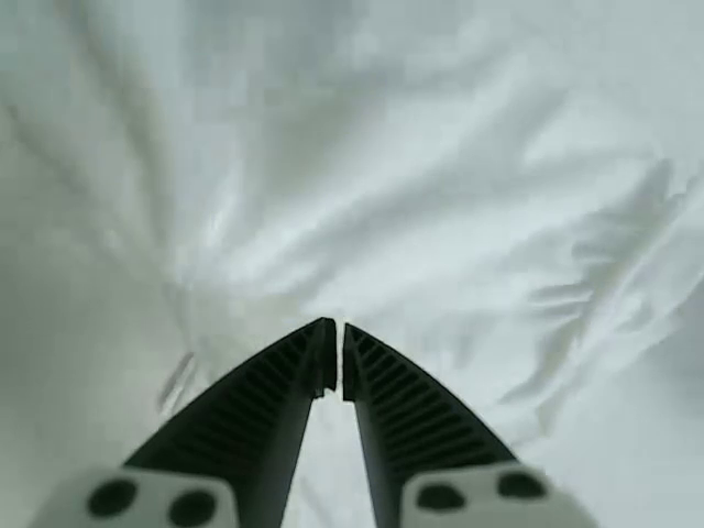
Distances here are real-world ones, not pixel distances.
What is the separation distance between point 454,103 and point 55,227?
0.471 feet

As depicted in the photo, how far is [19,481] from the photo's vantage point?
18.6cm

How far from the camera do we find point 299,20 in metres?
0.163

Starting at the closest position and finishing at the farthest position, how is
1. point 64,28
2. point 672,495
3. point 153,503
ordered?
point 153,503, point 64,28, point 672,495

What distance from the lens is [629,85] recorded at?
0.177m

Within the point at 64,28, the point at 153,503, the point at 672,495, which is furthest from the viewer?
the point at 672,495

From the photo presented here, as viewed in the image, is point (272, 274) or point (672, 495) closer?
point (272, 274)

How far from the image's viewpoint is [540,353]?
0.195 m

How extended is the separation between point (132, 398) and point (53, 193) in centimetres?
7.8

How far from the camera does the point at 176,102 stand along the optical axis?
0.547 ft

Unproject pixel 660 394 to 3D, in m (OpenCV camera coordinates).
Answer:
(0.121, 0.053, 0.204)

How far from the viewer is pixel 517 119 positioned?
176mm

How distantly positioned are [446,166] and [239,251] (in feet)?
0.261

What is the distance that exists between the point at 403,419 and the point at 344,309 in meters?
0.091

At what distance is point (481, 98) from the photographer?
173 millimetres

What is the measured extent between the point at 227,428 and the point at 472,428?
0.148 feet

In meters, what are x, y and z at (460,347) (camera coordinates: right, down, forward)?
(0.037, 0.032, 0.191)

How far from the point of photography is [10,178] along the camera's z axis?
0.166m

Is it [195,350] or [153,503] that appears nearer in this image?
[153,503]

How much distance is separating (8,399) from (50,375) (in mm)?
18

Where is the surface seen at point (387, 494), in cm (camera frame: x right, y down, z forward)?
(0.4, 3.7, 8.1)

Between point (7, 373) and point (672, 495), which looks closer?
point (7, 373)

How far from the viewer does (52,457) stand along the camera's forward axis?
0.607 feet
